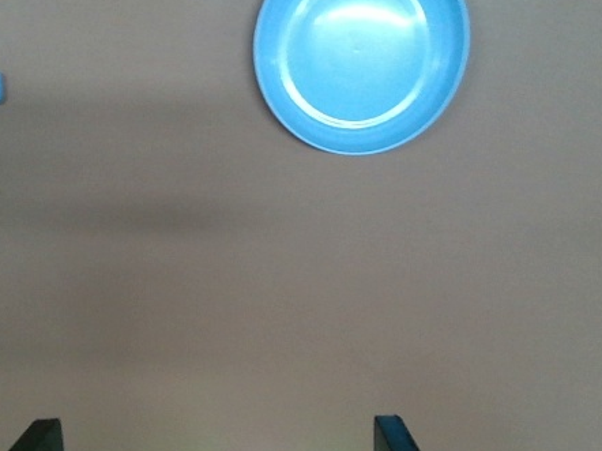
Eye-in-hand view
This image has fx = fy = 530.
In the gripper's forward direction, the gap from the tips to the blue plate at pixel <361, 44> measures 36.5 centimeters.
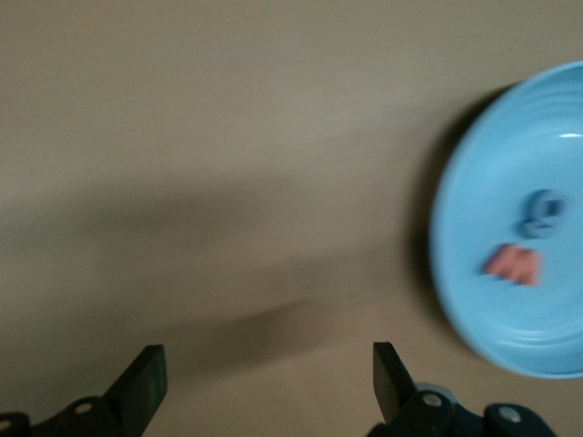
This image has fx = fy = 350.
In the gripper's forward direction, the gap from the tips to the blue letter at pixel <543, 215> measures 7.0 centimeters.
